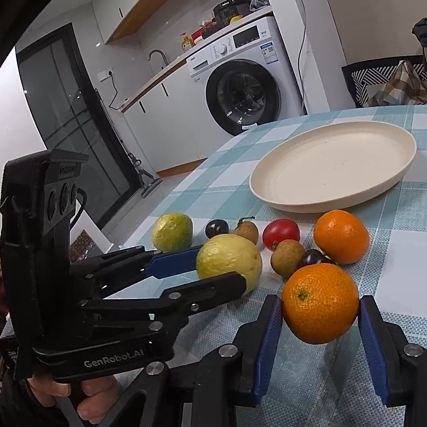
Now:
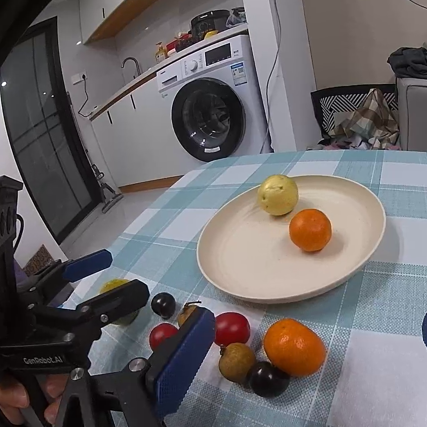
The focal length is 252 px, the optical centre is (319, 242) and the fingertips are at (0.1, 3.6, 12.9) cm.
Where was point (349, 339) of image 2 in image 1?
[390, 237]
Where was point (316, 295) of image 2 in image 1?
[359, 203]
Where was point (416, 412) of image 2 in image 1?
out of view
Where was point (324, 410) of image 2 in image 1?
[370, 293]
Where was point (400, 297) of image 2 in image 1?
out of view
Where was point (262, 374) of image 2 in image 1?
[311, 260]
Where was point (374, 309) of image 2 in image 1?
[411, 214]
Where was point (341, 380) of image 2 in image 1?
[385, 267]
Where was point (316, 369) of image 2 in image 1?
[361, 255]
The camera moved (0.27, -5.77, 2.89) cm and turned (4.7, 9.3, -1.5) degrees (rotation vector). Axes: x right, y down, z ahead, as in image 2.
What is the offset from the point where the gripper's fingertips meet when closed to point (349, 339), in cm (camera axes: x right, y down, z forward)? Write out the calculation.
In image 1: (390, 237)
Lens distortion: too large to triangulate
Estimated depth ≈ 17.4 cm
Right of the camera ≈ 2.3 cm
Down from the camera ≈ 7.1 cm
From the fingertips = (right, down, depth) - fingertips = (2.3, 7.1, 17.4) - (0.1, 3.6, 12.9) = (2.2, 3.5, 4.5) cm
Between the fingers? no
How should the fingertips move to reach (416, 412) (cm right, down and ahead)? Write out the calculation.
In image 1: out of view, so can't triangulate
Estimated depth ≈ 12.3 cm
Right of the camera ≈ 6.1 cm
Down from the camera ≈ 10.8 cm
From the fingertips = (right, down, depth) - fingertips = (6.1, 10.8, 12.3) - (0.1, 3.6, 12.9) = (6.0, 7.2, -0.6) cm
Between the fingers? no
